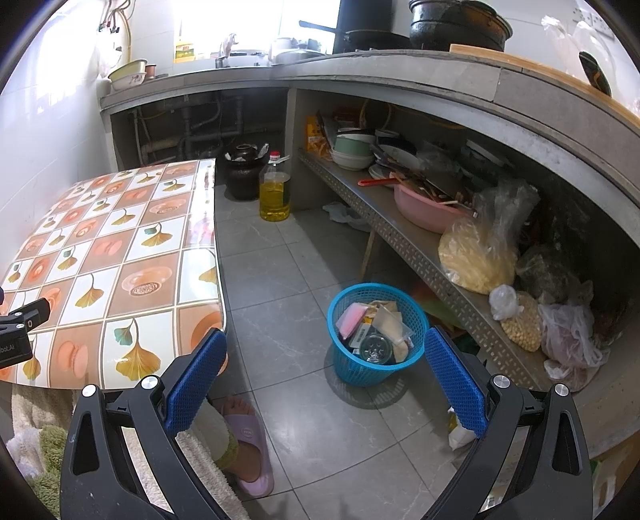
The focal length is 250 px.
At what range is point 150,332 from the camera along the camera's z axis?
7.24 inches

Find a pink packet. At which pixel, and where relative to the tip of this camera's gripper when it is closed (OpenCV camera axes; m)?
(352, 318), offset (0.055, 0.090, 0.421)

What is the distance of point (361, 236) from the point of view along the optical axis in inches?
45.93

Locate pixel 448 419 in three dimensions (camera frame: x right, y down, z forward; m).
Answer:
(0.345, 0.450, 0.541)

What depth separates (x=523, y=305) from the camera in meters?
0.354

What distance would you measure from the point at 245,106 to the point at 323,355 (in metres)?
1.395

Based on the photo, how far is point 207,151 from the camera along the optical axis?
4.282ft

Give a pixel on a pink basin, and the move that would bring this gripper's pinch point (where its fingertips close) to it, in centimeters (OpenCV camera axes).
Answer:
[424, 210], offset (22.7, -16.0, 41.3)

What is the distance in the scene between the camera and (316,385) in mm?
618

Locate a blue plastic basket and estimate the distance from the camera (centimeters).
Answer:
(374, 360), 48.4 centimeters

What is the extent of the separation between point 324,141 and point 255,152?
0.478 metres

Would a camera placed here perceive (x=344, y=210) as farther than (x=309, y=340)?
Yes

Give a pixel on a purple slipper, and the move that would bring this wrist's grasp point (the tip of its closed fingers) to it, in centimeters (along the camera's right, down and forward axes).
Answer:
(246, 427), offset (-19.1, 34.6, 32.7)

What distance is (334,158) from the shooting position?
2.825 feet

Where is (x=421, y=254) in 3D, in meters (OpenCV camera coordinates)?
(0.208, -0.020, 0.522)

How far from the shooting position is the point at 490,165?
57.0 centimetres

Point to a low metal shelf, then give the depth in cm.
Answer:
(404, 244), 56.8 cm

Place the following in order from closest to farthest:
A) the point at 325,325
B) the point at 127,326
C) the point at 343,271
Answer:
1. the point at 127,326
2. the point at 325,325
3. the point at 343,271

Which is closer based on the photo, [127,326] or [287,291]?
[127,326]

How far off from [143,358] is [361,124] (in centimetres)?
118.2

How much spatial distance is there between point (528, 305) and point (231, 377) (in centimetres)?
74.2

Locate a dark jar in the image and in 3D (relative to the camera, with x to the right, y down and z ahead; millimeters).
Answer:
(242, 172), at (-455, -482, 1200)

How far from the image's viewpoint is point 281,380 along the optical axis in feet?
2.028
